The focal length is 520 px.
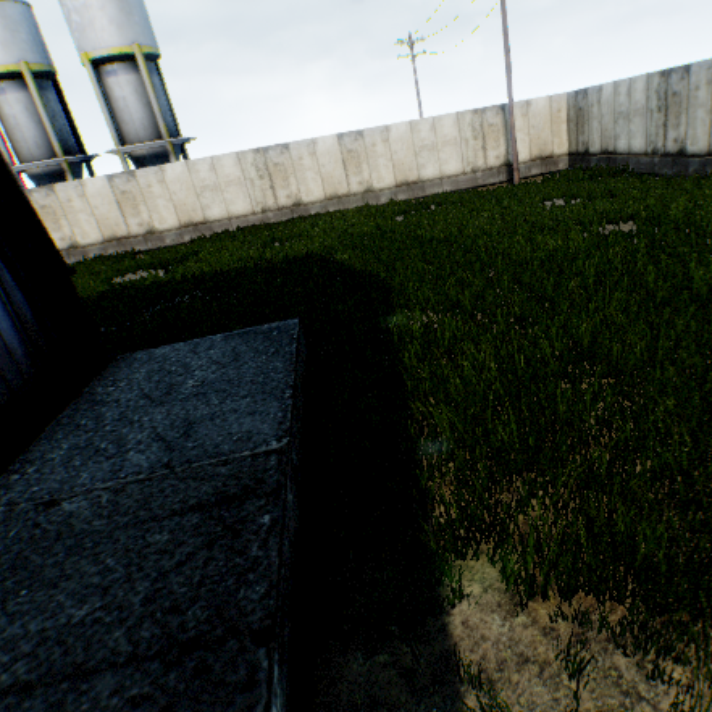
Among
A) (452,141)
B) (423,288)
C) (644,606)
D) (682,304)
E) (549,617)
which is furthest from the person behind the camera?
(452,141)

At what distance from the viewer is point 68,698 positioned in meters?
3.02

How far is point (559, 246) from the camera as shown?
10982 mm

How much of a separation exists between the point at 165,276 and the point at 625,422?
1608 cm

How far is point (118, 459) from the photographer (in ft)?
18.4

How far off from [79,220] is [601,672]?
29.1 meters

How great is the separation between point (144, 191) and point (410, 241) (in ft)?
54.4

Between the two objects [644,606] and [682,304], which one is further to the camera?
[682,304]

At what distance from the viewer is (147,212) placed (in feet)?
88.0

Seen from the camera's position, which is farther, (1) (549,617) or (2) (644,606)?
(1) (549,617)

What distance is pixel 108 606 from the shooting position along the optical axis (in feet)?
11.9

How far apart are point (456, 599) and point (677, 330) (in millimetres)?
5196

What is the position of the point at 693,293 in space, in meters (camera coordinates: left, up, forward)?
(-5.24, 0.98, 7.50)

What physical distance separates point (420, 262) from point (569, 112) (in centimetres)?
1960

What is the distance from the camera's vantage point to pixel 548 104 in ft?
85.3

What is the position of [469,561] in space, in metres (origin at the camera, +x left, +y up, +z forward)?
(-0.94, -1.68, 4.08)

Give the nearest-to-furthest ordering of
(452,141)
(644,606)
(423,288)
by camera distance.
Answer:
(644,606) → (423,288) → (452,141)

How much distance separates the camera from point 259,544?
385cm

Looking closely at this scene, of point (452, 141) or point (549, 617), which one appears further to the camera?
point (452, 141)

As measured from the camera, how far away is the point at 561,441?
15.7 feet

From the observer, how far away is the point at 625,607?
3.20 meters

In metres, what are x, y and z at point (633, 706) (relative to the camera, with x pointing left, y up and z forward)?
(-1.62, -2.04, 2.78)

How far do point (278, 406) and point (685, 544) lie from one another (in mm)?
4178
